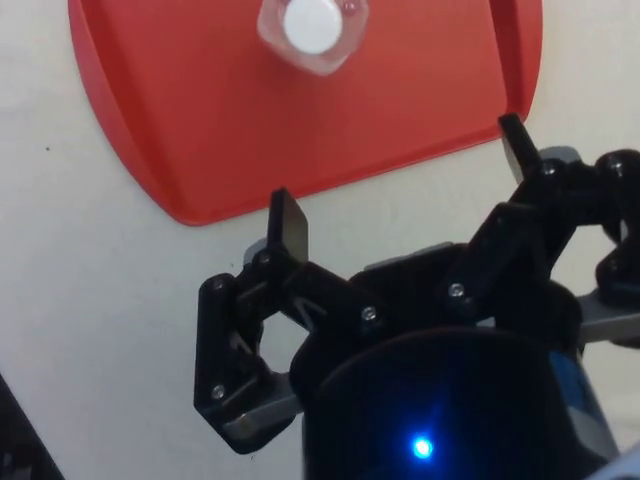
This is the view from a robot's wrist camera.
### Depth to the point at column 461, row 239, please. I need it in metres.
Approximately 0.617 metres

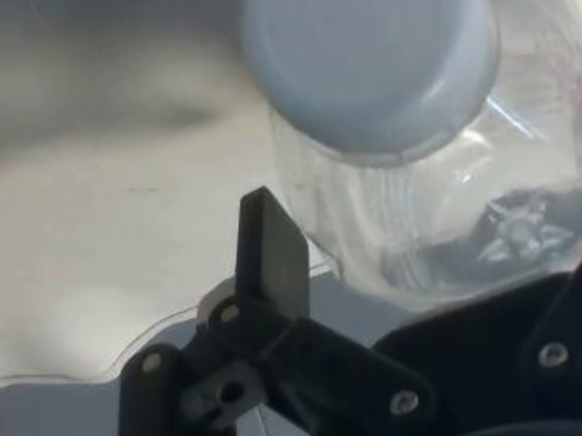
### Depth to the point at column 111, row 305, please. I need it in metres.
Approximately 0.458 metres

